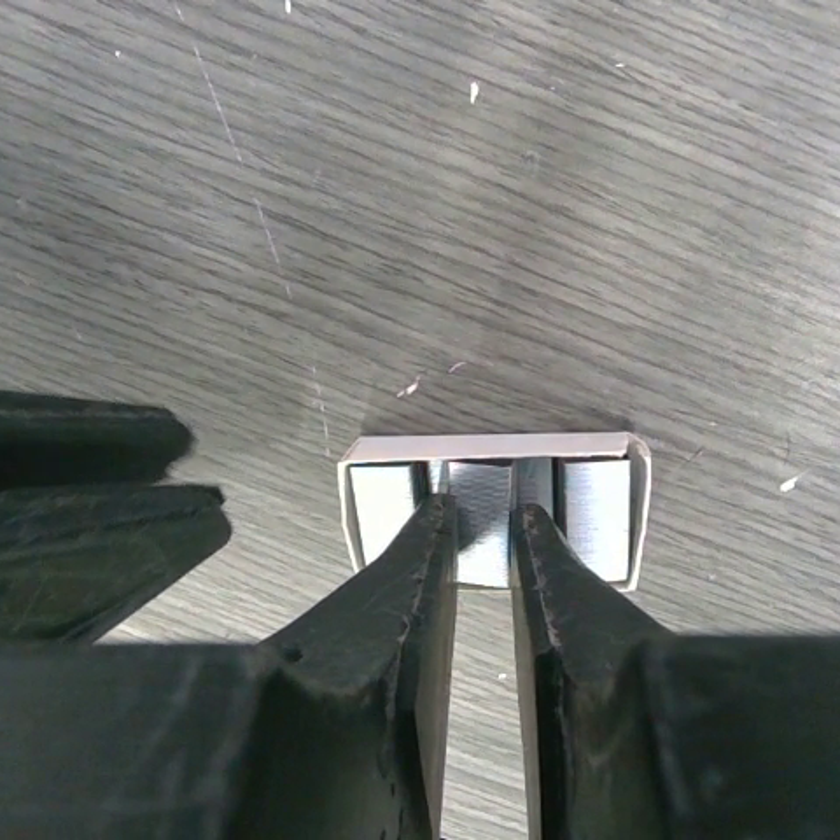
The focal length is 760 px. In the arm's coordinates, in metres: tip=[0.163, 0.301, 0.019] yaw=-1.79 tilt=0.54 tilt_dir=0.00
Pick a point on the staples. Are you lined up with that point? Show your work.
Staples: at (478, 489)
Spot straight below the gripper: (483, 521)
Offset right in the image ≈ -0.001 m
Offset up in the image ≈ 0.008 m
Image right, in the arm's axes = (cos(yaw), sin(yaw)) = (cos(-1.79), sin(-1.79)) = (-0.217, -0.976)
Image up, in the arm's axes = (-sin(yaw), cos(yaw)) = (0.976, -0.217)
Move = offset right · image right + offset up · image up = -0.001 · (-0.217, -0.976) + 0.008 · (0.976, -0.217) = (0.008, -0.001) m
New position = tip + move = (0.163, 0.301) + (0.008, -0.001) = (0.171, 0.300) m
Distance to move = √(0.008² + (-0.001)²) = 0.008 m
Lined up (within 0.02 m)? 0.008 < 0.02, so yes
